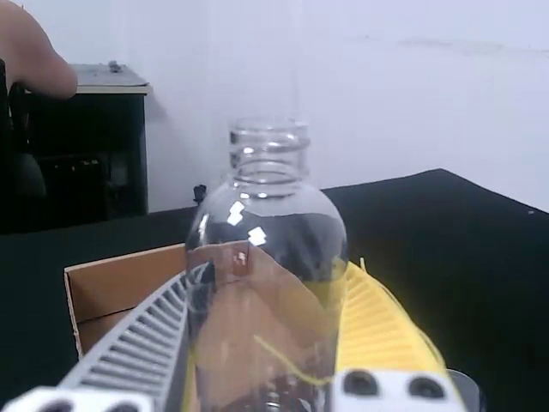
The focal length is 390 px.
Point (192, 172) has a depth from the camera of 179.3 centimetres.
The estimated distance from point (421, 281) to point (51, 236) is 42.5 centimetres.
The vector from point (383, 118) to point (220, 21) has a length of 96.0 centimetres.
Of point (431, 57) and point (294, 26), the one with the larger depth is point (294, 26).
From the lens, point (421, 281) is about 42.5 centimetres away.
